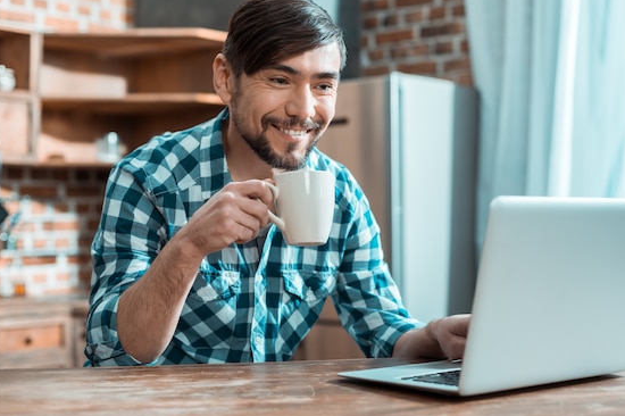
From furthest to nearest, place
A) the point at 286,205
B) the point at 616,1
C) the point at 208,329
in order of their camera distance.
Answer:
the point at 616,1 → the point at 208,329 → the point at 286,205

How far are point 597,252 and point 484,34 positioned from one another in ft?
8.95

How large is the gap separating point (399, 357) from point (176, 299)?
0.40 meters

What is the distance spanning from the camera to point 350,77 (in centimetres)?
421

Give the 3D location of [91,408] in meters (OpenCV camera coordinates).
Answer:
(-0.26, 0.23, 1.04)

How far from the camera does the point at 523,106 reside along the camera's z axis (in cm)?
360

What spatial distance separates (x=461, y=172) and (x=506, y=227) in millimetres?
2748

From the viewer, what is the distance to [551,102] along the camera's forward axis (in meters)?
3.45

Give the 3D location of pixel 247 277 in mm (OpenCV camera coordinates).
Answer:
(-126, 135, 1738)

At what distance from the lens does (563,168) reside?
339 centimetres

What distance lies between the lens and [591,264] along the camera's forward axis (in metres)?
1.16

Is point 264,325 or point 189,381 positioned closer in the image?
point 189,381

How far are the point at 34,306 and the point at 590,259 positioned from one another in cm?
283

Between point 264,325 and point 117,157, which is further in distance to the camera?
point 117,157

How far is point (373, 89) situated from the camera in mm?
3462

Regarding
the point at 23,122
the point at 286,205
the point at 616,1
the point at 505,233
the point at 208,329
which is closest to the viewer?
the point at 505,233

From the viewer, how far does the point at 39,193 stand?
163 inches

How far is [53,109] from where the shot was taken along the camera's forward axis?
13.6 ft

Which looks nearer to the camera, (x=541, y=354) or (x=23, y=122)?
(x=541, y=354)

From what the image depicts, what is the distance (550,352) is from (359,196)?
0.82 meters

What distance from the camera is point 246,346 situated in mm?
1708

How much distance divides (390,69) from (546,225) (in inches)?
125

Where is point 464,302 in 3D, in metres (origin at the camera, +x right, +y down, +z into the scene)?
(0.63, 0.39, 3.73)
